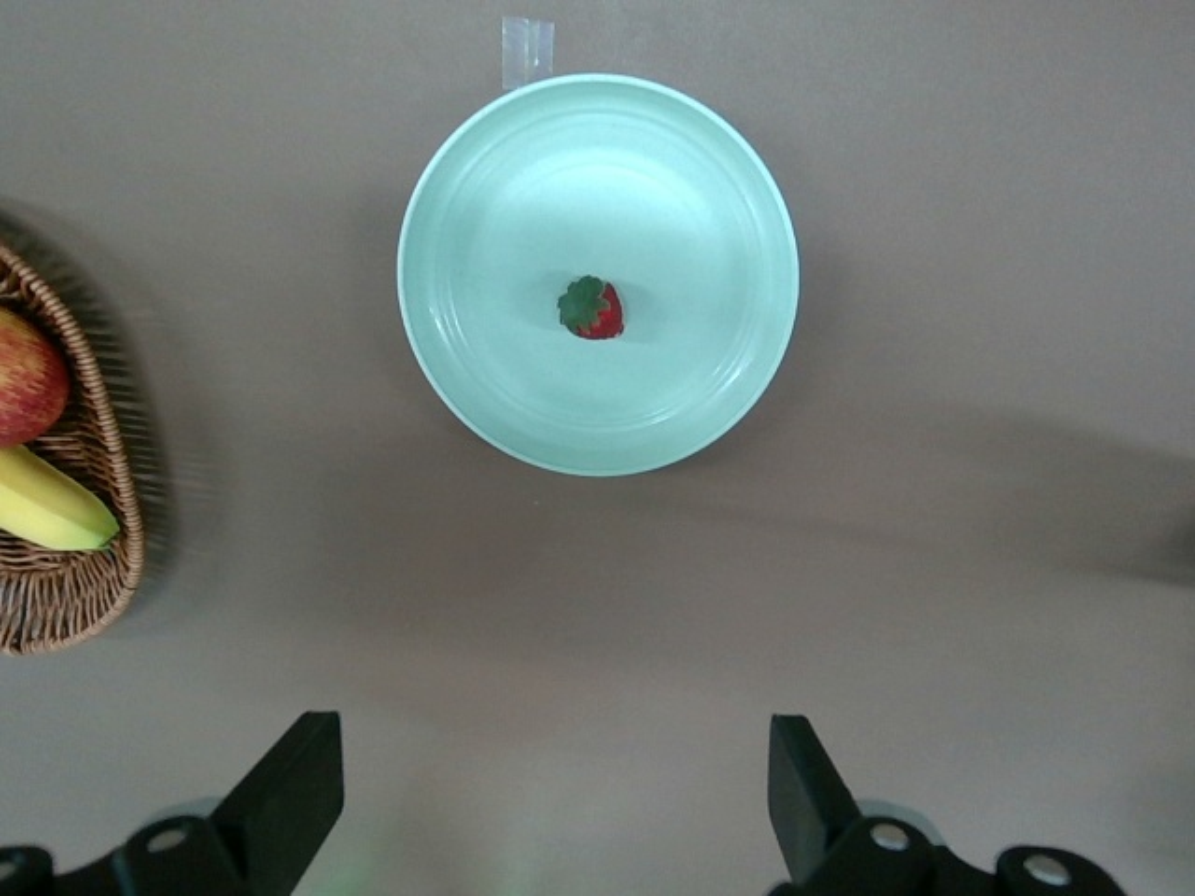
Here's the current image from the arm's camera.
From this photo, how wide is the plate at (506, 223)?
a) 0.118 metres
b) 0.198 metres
b

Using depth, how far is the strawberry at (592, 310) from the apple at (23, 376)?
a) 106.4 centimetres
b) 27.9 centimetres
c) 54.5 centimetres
b

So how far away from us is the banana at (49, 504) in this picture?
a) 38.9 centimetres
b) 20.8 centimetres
a

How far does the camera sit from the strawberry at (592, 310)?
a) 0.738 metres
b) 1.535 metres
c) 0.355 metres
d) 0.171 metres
c

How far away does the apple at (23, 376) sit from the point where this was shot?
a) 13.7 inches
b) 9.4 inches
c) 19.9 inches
a

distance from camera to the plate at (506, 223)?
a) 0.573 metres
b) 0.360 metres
b

